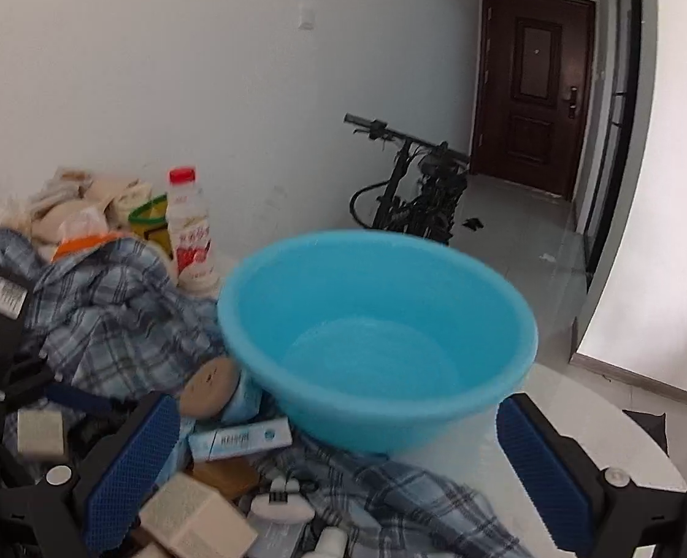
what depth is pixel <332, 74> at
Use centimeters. 143.7 centimeters
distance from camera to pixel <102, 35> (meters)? 0.609 meters
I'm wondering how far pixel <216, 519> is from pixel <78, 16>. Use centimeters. 97.3 centimeters
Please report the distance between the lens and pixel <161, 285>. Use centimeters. 45.9 centimeters
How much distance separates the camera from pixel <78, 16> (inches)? 20.9 inches
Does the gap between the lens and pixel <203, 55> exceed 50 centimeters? yes
